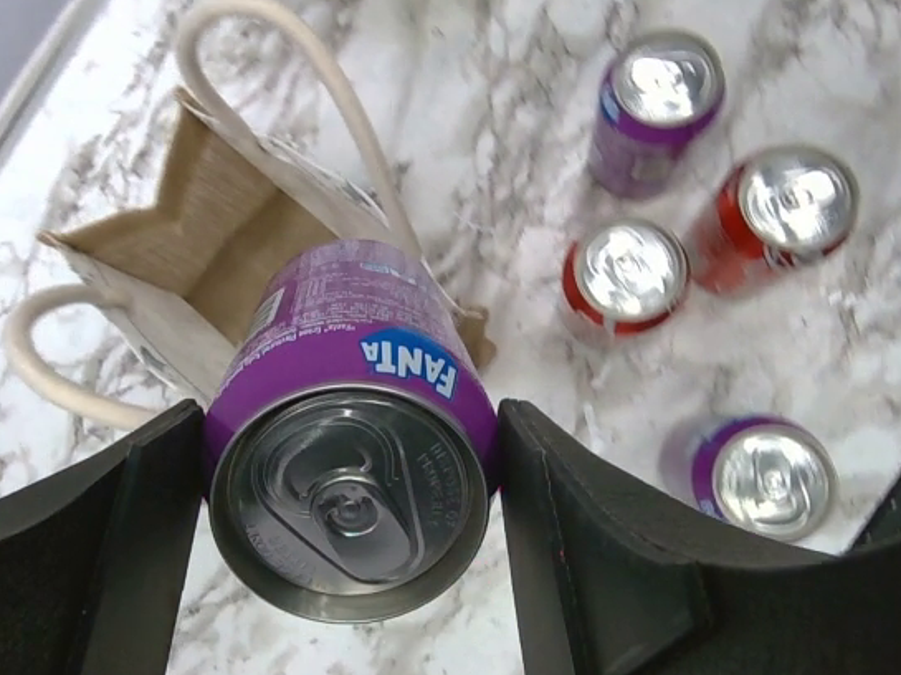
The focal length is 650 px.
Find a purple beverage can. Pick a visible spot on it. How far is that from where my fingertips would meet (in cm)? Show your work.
Where the fingertips would meet: at (353, 415), depth ≈ 14.9 cm
Purple beverage can: at (351, 421), depth ≈ 12.0 cm
Ahead = object depth - fingertip depth = 12.0 - 14.9 = -2.9 cm
Right of the fingertips ≈ 0.1 cm
Down from the fingertips ≈ -0.3 cm
Straight-line distance = sqrt(ahead^2 + right^2 + down^2) = sqrt((-2.9)^2 + 0.1^2 + (-0.3)^2) = 2.9 cm
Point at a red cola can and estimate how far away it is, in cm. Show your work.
Position in the image: (781, 214)
Edges: (746, 161), (790, 268)
Size in the image = sqrt((790 - 746)^2 + (268 - 161)^2) = 116 px
True size ≈ 5.8 cm
Depth = focal length * true size / size in the image = 650 * 5.8 / 116 = 32.5 cm
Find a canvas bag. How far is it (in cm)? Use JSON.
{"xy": [177, 268], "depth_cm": 45.0}
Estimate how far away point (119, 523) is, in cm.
9.7
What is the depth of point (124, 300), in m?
0.378
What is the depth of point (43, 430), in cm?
53.3
